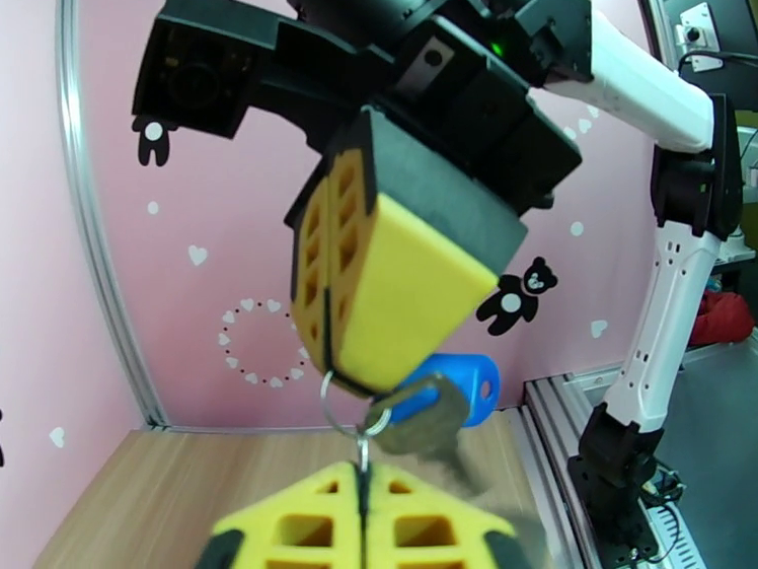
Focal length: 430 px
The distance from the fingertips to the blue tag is 4.1cm.
